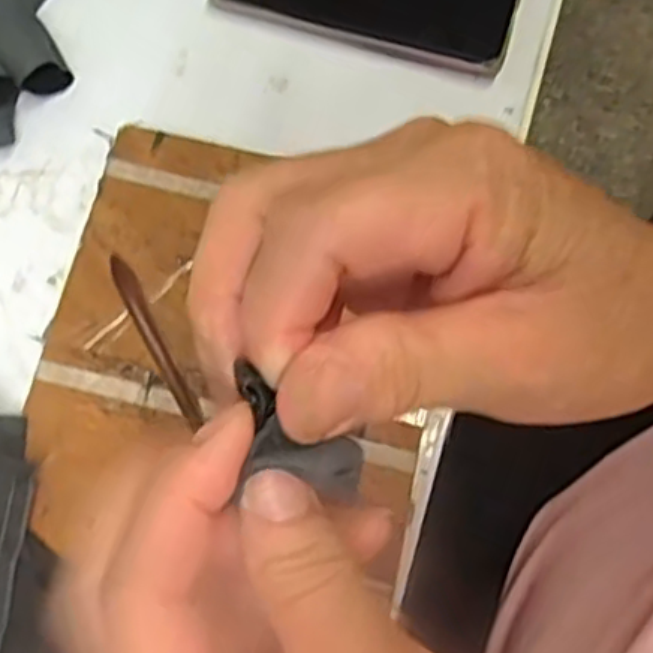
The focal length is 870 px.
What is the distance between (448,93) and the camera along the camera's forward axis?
466mm

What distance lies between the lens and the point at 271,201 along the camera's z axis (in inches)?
7.16

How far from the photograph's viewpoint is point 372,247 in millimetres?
164

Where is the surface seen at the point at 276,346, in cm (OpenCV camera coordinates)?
(-1.0, 0.4, 16.7)

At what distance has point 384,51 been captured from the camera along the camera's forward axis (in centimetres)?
46.6

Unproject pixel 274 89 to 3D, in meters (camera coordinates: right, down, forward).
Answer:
(-0.029, -0.128, 0.460)

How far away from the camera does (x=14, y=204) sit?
428 mm

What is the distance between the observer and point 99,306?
1.308 ft

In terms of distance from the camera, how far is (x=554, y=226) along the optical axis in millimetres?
171

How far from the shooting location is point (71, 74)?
452 millimetres

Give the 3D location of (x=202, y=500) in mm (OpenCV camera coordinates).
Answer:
(-23, 32, 159)

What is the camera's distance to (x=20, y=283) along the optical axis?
41.7 centimetres

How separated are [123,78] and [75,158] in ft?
0.176
